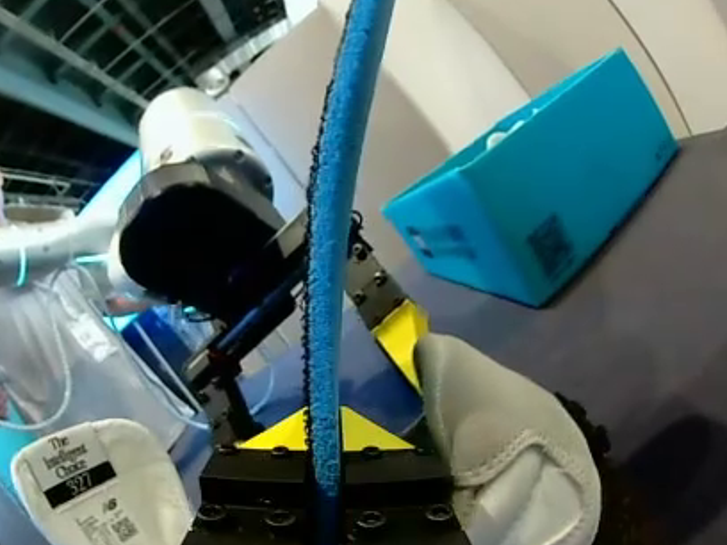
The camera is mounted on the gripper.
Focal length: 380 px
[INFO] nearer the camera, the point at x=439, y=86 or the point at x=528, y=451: The point at x=528, y=451.
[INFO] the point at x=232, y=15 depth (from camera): 191.2 inches.
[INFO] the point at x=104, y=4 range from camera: 122.7 inches.
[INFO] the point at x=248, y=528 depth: 2.4 inches.
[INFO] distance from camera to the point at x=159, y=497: 4.6 inches.
